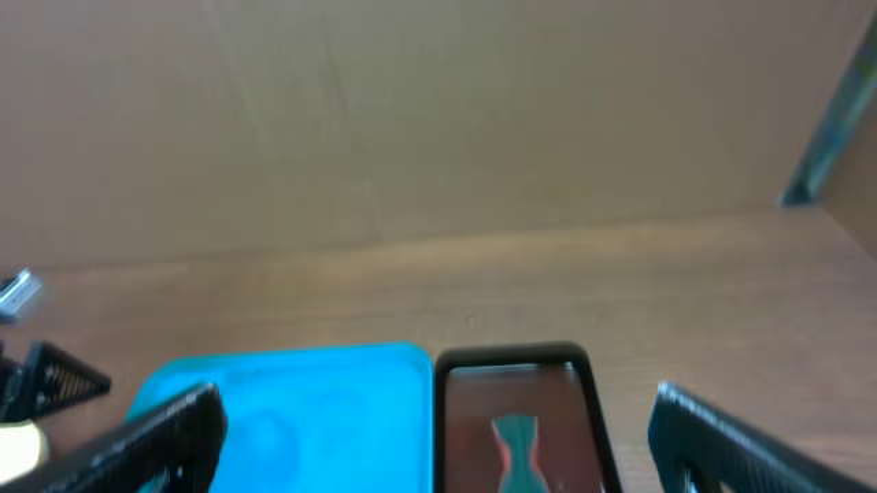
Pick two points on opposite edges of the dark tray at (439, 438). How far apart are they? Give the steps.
True size ≈ 19.1 cm
Edge pixels: (435, 417), (602, 417)
Size in pixels = 602 − 435 = 167 px
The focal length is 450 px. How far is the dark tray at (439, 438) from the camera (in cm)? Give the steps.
Distance = focal length × true size / size in pixels = 450 × 19.1 / 167 = 51.5 cm
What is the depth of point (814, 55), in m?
0.56
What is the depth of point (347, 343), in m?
0.65
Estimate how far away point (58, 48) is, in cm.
60.0
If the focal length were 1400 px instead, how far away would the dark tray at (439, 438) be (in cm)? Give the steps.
Distance = focal length × true size / size in pixels = 1400 × 19.1 / 167 = 160.1 cm
